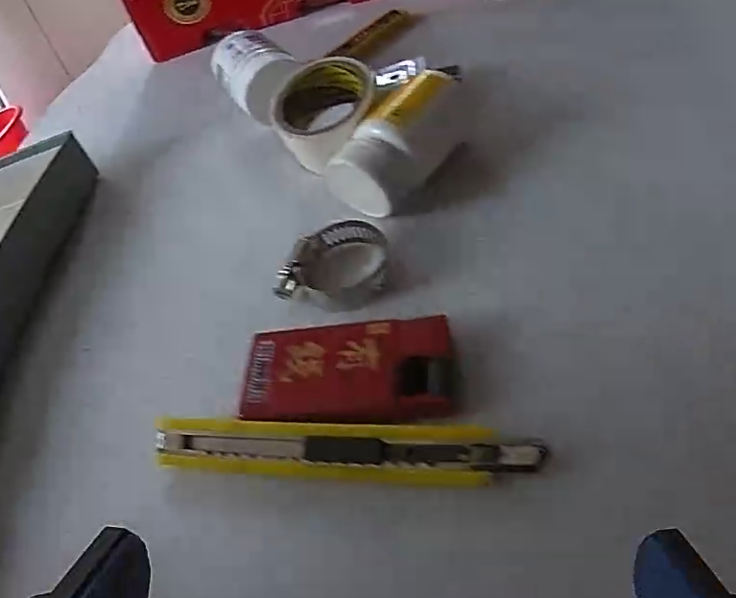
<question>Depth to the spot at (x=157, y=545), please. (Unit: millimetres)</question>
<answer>approx. 172 millimetres</answer>
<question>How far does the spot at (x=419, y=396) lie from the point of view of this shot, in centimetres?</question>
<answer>approx. 17.1 centimetres</answer>
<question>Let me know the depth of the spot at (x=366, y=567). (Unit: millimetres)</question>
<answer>approx. 153 millimetres</answer>
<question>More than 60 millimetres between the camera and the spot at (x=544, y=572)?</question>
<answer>yes</answer>
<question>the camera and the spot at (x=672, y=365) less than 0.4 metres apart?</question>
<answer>yes</answer>
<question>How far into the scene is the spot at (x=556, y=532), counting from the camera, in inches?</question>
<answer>approx. 5.7 inches</answer>
